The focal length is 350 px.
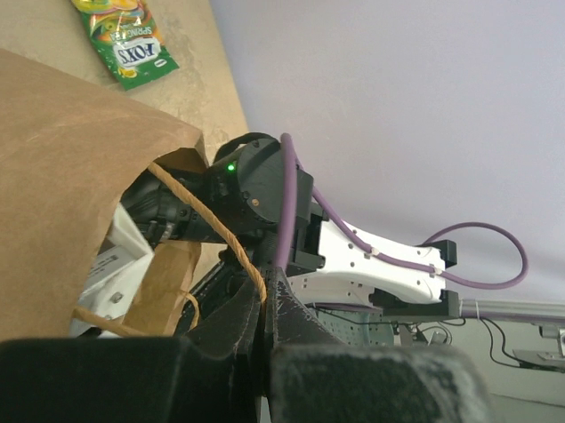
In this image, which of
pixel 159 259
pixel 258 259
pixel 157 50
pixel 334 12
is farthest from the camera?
pixel 334 12

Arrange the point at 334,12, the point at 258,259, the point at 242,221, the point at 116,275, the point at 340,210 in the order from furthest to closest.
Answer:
the point at 340,210 → the point at 334,12 → the point at 258,259 → the point at 242,221 → the point at 116,275

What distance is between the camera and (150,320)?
1.022 ft

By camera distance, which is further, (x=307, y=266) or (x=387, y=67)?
(x=387, y=67)

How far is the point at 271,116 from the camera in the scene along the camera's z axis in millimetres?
834

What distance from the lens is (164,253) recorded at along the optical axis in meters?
0.336

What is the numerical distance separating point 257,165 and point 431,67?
577 millimetres

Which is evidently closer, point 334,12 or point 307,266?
point 307,266

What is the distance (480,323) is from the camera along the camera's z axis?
82.5 cm

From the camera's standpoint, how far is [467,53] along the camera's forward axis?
2.014ft

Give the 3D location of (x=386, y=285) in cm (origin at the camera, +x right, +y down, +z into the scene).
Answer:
(11.5, 8.2, 37.8)

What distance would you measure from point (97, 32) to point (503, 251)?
85.6 centimetres

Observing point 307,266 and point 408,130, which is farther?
point 408,130

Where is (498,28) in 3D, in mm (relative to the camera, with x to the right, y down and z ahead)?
(368, -311, 580)

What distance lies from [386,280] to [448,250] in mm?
106

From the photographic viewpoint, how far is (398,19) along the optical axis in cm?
63.9

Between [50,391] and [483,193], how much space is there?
31.78 inches

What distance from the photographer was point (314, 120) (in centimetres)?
79.5

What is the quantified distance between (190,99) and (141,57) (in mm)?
132

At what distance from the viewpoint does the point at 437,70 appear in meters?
0.646

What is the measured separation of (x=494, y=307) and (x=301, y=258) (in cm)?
70.3

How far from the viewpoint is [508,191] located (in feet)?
2.247

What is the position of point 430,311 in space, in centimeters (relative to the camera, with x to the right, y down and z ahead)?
(17.5, 11.9, 40.5)
